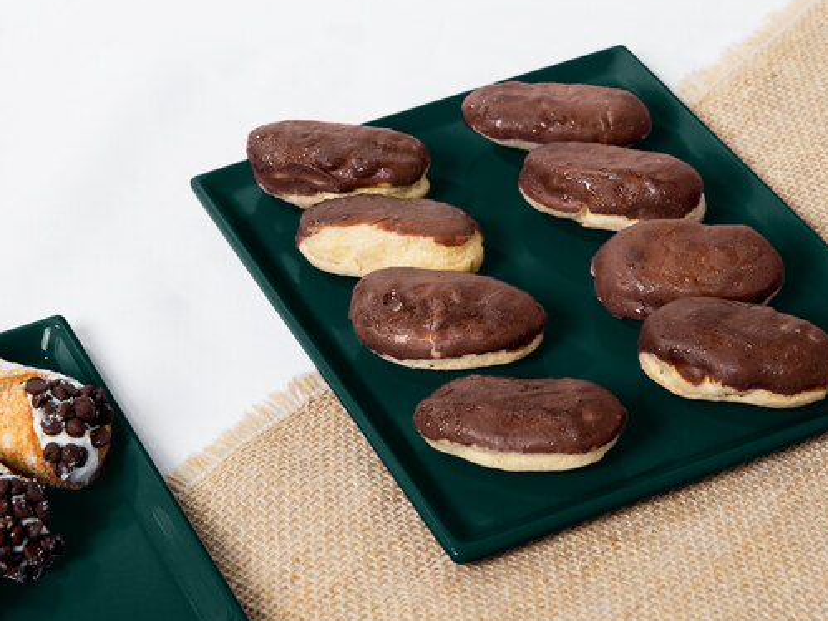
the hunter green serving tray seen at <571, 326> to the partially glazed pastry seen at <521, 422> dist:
9.9 cm
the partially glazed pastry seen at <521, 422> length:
8.1 cm
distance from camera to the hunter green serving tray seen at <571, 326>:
90.6 cm
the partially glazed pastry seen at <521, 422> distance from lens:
81.5 cm
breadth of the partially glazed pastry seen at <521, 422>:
3.5 cm
